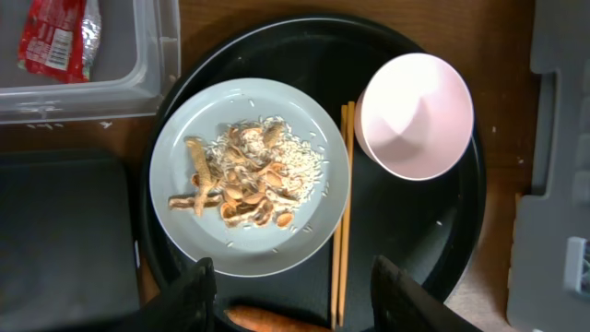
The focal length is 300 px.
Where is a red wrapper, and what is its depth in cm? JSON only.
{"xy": [52, 42], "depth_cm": 24.8}
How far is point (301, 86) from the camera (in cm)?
30.7
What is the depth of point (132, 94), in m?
0.23
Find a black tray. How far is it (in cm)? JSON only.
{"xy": [318, 52], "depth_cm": 30.9}
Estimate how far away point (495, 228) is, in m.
0.37
